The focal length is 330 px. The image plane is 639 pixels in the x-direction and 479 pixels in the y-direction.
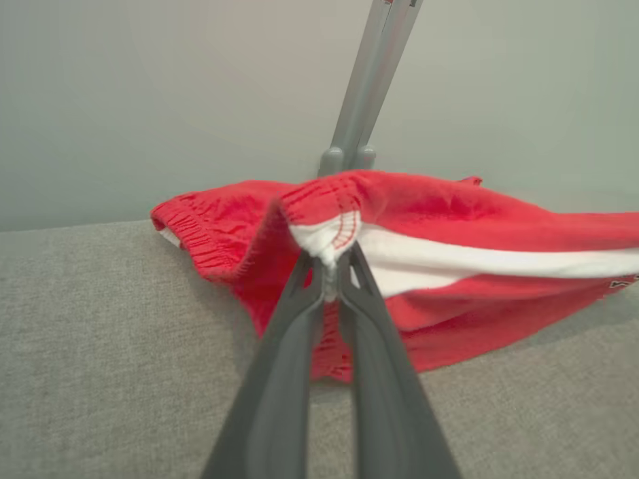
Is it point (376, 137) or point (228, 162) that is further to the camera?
point (376, 137)

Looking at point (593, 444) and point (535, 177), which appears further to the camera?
point (535, 177)

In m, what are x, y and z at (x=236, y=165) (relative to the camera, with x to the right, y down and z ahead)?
(-0.128, -0.115, 0.510)

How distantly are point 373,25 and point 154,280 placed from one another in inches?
16.63

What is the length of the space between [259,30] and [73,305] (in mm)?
363

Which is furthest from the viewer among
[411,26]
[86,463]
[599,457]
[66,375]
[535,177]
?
[535,177]

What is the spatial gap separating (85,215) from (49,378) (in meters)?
0.413

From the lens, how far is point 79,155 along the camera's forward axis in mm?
416

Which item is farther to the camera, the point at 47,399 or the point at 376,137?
the point at 376,137

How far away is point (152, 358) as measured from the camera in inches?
6.25

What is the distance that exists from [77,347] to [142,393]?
0.041 metres

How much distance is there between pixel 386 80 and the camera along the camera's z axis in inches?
19.57

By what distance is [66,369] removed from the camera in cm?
14.6

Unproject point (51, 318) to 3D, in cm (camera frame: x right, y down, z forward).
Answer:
(-13.3, 3.9, 16.2)

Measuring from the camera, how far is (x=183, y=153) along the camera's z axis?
0.466 metres

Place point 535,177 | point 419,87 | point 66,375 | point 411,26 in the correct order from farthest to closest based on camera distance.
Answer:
point 535,177
point 419,87
point 411,26
point 66,375

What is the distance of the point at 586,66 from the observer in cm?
56.9

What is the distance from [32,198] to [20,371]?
0.399 metres

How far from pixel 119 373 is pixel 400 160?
585mm

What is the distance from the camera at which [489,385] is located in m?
0.188

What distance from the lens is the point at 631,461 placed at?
17.2 centimetres

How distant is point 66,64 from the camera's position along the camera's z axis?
34.3 centimetres

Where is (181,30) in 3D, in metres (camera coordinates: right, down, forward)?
(-0.154, -0.234, 0.359)
